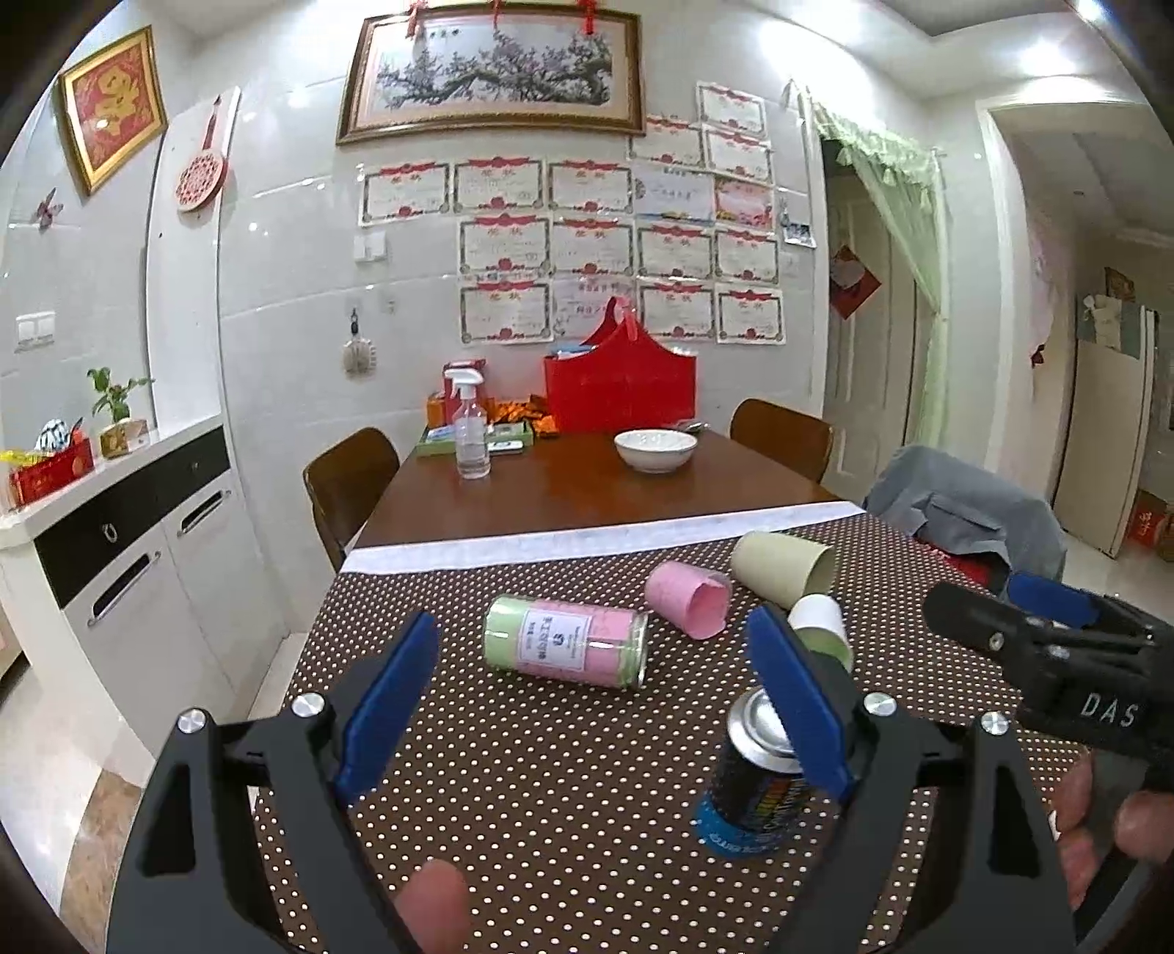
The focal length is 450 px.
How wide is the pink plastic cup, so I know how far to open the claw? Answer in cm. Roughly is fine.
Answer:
6
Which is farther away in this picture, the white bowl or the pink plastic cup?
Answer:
white bowl
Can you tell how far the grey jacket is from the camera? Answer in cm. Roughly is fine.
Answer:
74
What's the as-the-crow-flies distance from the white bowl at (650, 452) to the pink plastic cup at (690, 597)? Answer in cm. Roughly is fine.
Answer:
49
